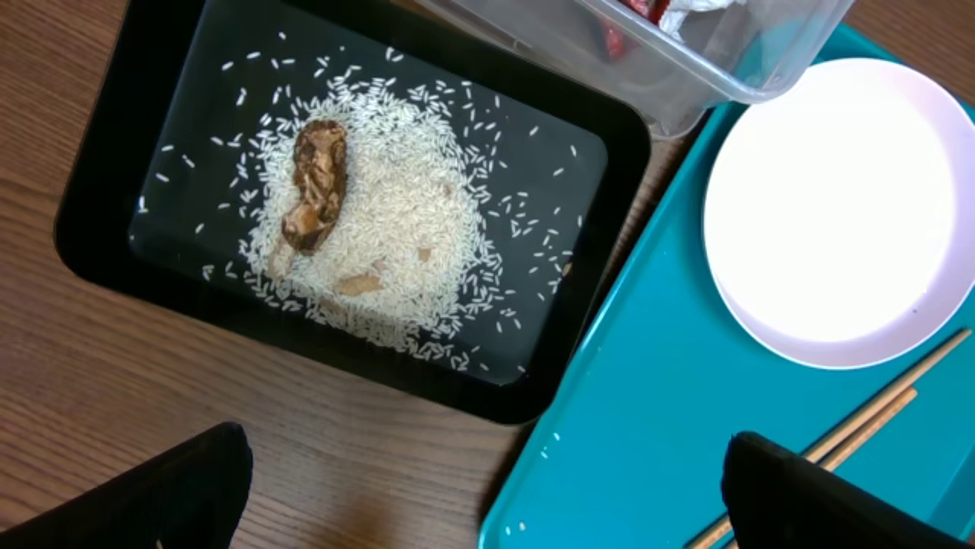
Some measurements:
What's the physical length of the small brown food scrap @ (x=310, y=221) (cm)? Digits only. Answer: 7.4
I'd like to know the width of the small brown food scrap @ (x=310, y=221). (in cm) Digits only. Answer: 2.9
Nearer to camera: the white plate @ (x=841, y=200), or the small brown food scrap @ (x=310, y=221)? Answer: small brown food scrap
